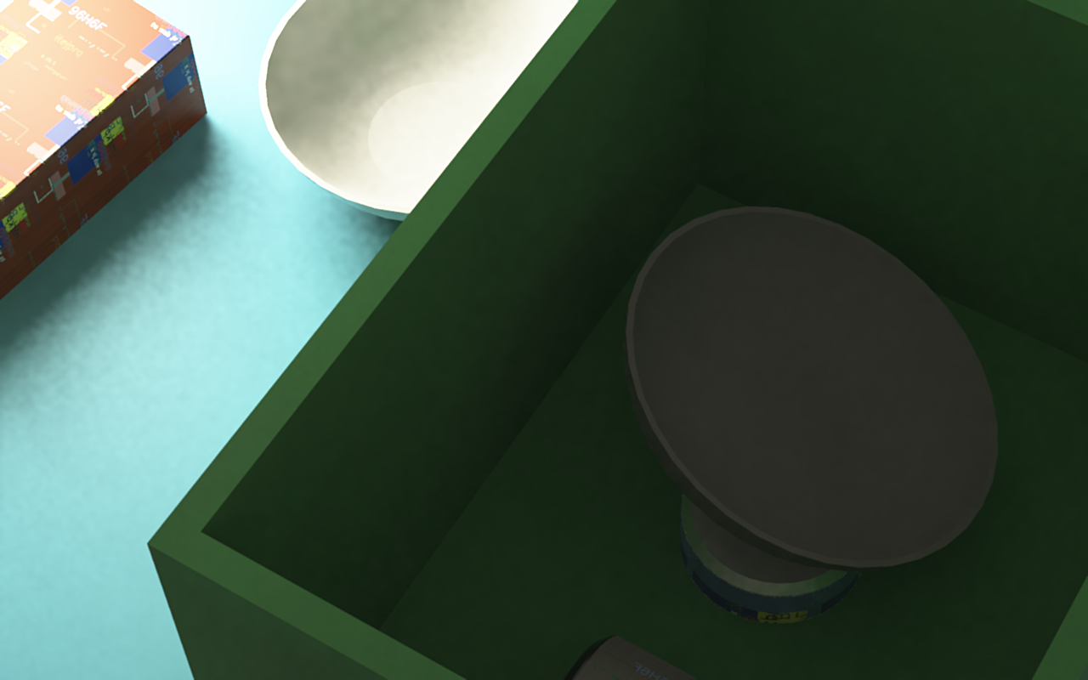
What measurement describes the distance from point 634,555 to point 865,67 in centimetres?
24.3

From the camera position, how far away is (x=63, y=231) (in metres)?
1.134

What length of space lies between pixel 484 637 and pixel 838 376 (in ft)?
0.656

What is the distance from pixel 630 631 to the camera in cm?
101.0

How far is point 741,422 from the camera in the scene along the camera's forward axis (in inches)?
39.38

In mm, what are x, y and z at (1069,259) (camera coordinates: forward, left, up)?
(1034, -240, 37)

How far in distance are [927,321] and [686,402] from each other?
0.403 ft

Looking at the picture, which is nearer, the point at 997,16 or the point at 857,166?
the point at 997,16

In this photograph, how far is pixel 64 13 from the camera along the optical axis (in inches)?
44.99

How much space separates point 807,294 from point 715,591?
0.471 feet

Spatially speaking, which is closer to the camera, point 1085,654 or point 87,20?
point 1085,654

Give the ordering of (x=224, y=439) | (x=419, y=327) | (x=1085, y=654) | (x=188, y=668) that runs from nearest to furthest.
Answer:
(x=1085, y=654), (x=419, y=327), (x=188, y=668), (x=224, y=439)

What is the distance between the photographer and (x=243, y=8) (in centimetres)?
122.5

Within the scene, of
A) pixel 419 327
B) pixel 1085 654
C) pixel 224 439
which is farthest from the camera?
pixel 224 439

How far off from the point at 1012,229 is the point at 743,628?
221 mm

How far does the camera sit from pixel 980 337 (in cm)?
109.4

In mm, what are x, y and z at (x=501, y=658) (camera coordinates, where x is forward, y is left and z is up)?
(1004, 19, -141)

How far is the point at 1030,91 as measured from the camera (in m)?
0.964

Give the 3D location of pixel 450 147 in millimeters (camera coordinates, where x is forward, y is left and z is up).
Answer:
(1164, 48, 99)

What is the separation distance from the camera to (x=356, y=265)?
1129 mm

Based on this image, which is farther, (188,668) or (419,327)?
(188,668)

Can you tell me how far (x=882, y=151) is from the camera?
1049 millimetres

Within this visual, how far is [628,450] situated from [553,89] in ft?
0.715
